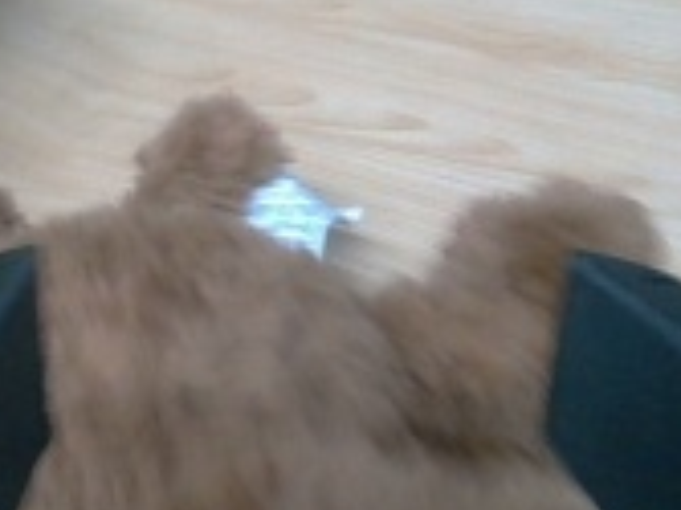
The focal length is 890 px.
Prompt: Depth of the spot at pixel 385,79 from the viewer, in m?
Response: 0.384 m.

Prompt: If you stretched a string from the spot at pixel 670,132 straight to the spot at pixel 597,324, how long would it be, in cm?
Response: 27.1 cm.

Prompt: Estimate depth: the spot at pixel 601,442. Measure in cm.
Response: 9.9 cm.

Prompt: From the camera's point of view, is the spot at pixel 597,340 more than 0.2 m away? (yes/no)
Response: No.

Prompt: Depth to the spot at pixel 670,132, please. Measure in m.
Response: 0.349 m.

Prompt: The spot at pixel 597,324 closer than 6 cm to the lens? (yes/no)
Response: No.

